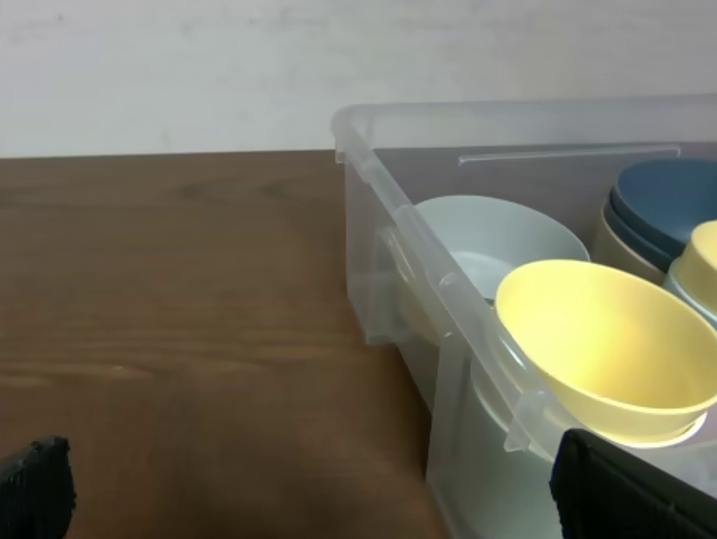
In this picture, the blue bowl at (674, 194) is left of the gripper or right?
Right.

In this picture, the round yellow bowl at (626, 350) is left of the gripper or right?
Right.

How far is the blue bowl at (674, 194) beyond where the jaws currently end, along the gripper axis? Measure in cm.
30.0 cm.

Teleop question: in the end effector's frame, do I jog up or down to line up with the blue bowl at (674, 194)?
Down.

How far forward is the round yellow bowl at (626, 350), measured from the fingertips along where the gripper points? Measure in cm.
9.6 cm.

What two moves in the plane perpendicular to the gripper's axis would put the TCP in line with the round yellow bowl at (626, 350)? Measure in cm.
Right by 12.9 cm, then down by 4.0 cm.

